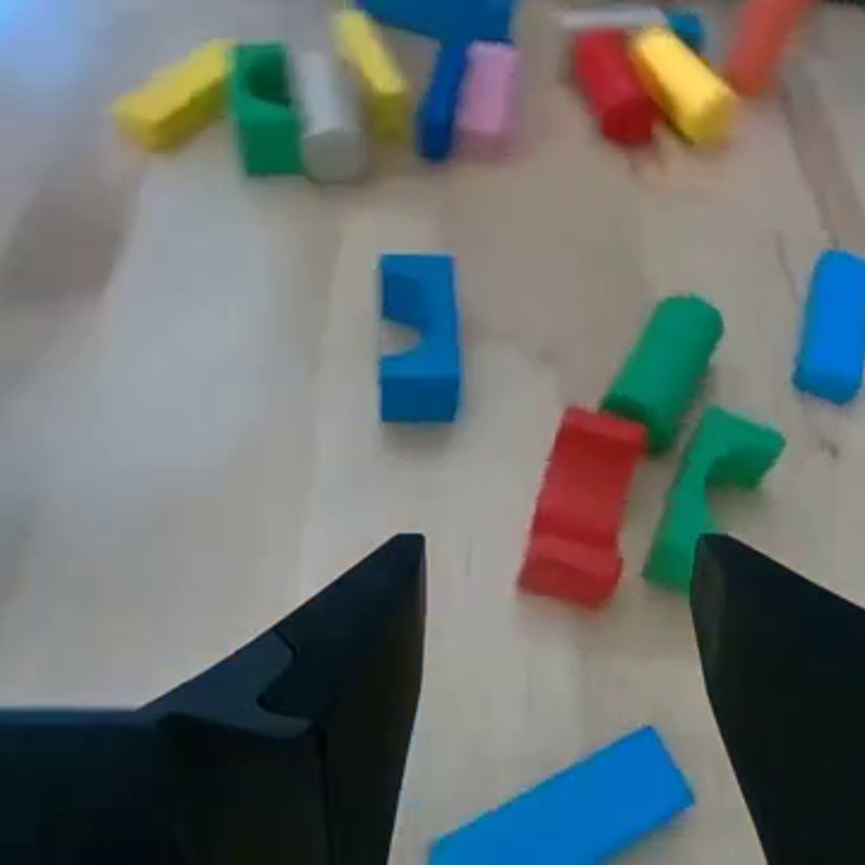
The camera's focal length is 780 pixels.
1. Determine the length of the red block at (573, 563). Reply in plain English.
In the real world, the longest dimension of the red block at (573, 563) is about 6.4 cm.
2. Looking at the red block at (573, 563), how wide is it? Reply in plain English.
The red block at (573, 563) measures 3.0 cm across.
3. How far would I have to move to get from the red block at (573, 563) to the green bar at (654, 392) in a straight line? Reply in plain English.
Taking depth into account, the red block at (573, 563) and the green bar at (654, 392) are 7.7 cm apart.
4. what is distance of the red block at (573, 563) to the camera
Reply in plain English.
The red block at (573, 563) has a depth from the camera of 24.5 cm.
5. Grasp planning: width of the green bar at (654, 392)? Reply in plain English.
In reality, the green bar at (654, 392) is 2.8 cm wide.
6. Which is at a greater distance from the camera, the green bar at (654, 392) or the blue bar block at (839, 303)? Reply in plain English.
Seen from the camera, of the green bar at (654, 392) and the blue bar block at (839, 303) the further one is the blue bar block.
